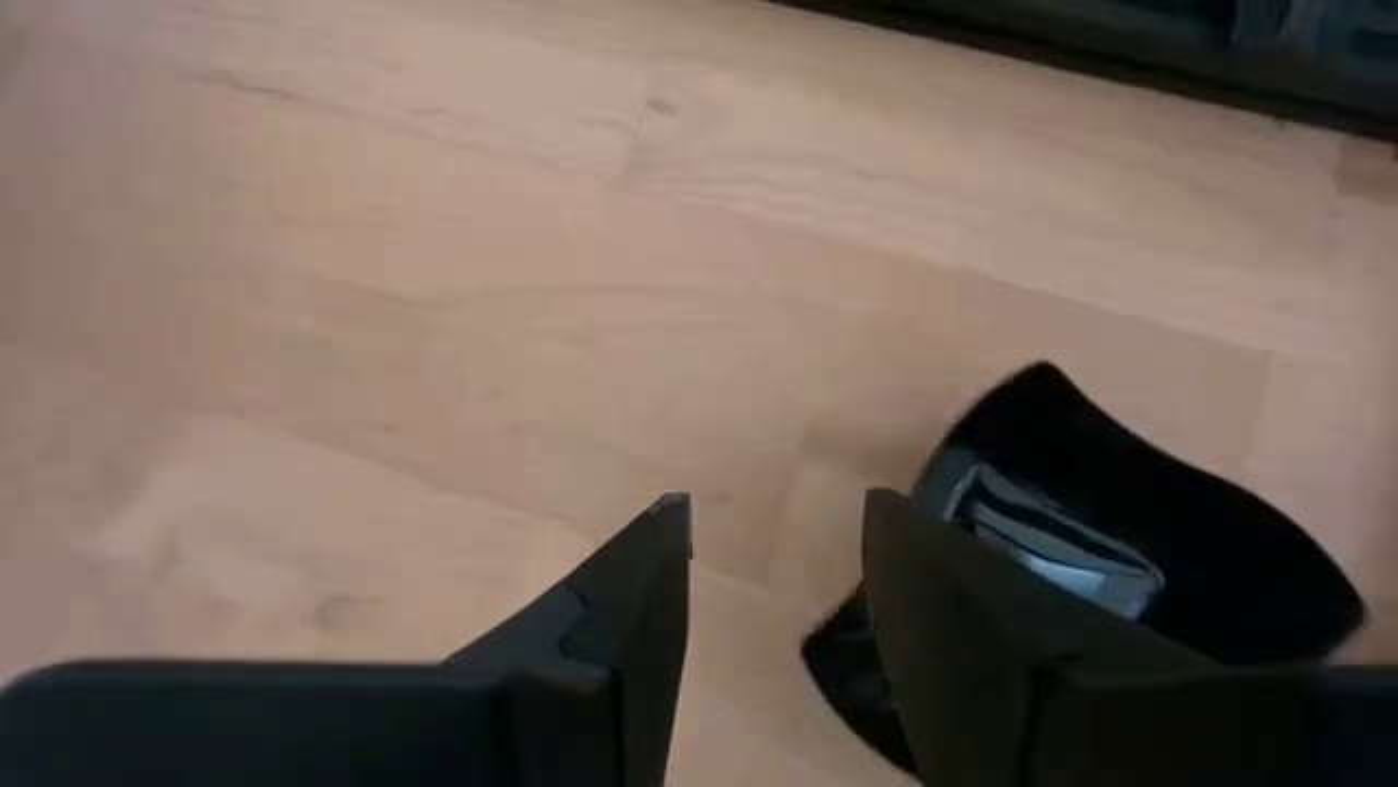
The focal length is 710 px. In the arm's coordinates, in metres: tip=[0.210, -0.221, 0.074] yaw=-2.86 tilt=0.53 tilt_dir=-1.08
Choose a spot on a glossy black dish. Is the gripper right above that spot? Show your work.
Glossy black dish: pixel (1093, 549)
Going straight down, the gripper lands at: (778, 516)
Gap right in the picture ≈ 0.076 m
Gap up in the picture ≈ -0.007 m
Picture right, in the arm's axes = (cos(yaw), sin(yaw)) = (cos(-2.86), sin(-2.86)) = (-0.961, -0.278)
Picture up, in the arm's axes = (-sin(yaw), cos(yaw)) = (0.278, -0.961)
Move = gap right × picture right + gap up × picture up = 0.076 × (-0.961, -0.278) + (-0.007) × (0.278, -0.961) = (-0.075, -0.014) m
Goal = tip + move = (0.210, -0.221) + (-0.075, -0.014) = (0.135, -0.235) m
Distance to move = √((-0.075)² + (-0.014)²) = 0.076 m
Lined up (within 0.02 m)? 0.076 ≥ 0.02, so no
